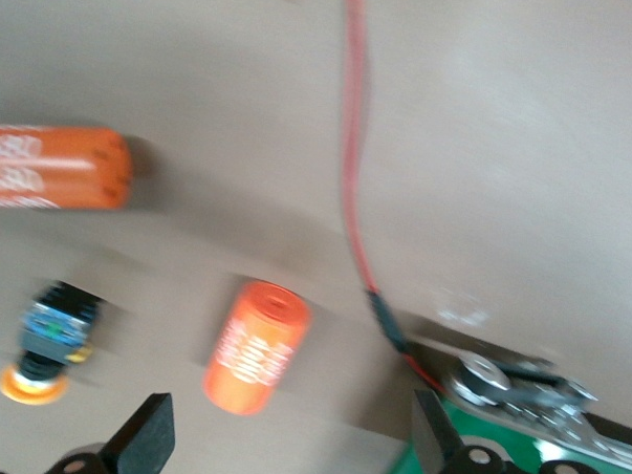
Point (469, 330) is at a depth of 0.307 metres.
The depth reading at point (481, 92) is 0.244 metres.
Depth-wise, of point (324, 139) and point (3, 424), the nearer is point (324, 139).
